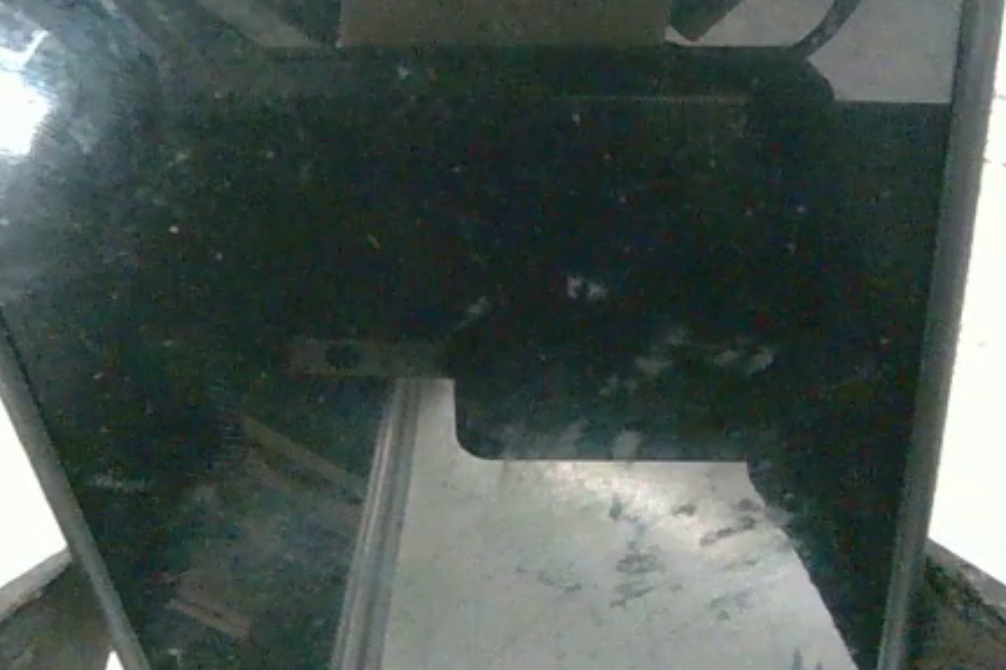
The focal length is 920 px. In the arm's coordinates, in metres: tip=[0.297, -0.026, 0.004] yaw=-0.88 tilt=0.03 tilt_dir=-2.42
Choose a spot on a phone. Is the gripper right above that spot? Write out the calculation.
Phone: at (437, 138)
Spot straight below the gripper: (495, 589)
Offset right in the picture ≈ -0.004 m
Offset up in the picture ≈ 0.050 m
Picture right, in the arm's axes = (cos(yaw), sin(yaw)) = (cos(-0.88), sin(-0.88)) = (0.637, -0.771)
Picture up, in the arm's axes = (-sin(yaw), cos(yaw)) = (0.771, 0.637)
Move = offset right · picture right + offset up · picture up = -0.004 · (0.637, -0.771) + 0.050 · (0.771, 0.637) = (0.036, 0.035) m
Target = tip + move = (0.297, -0.026) + (0.036, 0.035) = (0.333, 0.009) m
Length of the move = √(0.036² + 0.035²) = 0.050 m
Lined up (within 0.02 m)? 0.050 ≥ 0.02, so no
